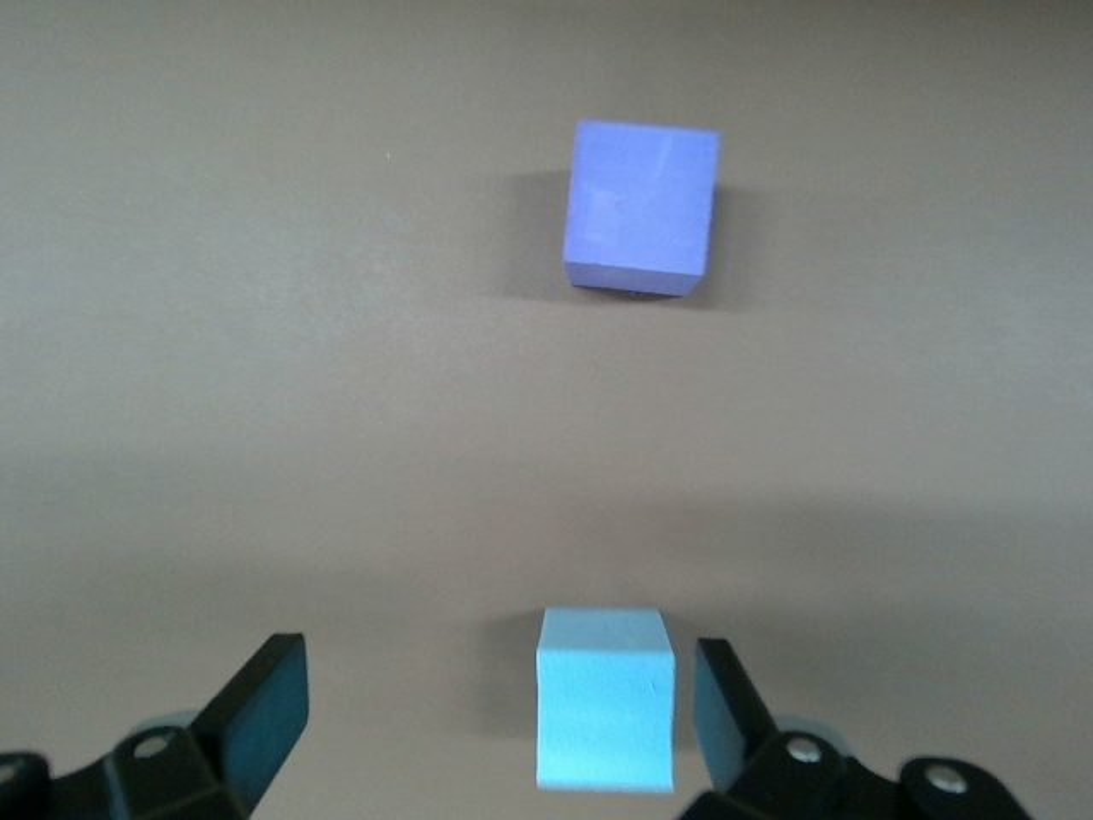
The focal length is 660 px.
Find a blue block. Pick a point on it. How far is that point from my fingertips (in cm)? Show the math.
Where the fingertips would meet: pixel (507, 653), depth: about 16.4 cm
Blue block: pixel (603, 697), depth: about 28.5 cm
Ahead = object depth - fingertip depth = 28.5 - 16.4 = 12.1 cm
Right of the fingertips: about 3.4 cm
Down from the fingertips: about 6.4 cm
Total distance = sqrt(ahead^2 + right^2 + down^2) = sqrt(12.1^2 + 3.4^2 + 6.4^2) = 14.1 cm
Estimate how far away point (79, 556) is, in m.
0.36
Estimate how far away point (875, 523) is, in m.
0.34
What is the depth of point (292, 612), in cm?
35.6
